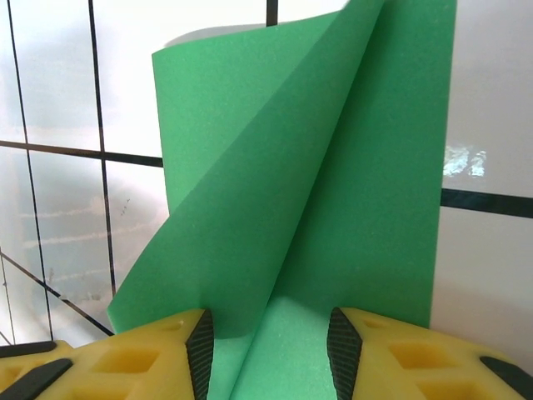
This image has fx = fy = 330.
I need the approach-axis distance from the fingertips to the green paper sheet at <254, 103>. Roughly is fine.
3 cm
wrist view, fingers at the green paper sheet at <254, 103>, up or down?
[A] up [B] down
A
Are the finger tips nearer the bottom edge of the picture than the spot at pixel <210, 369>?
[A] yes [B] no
B
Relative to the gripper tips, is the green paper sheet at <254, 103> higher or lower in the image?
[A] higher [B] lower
A
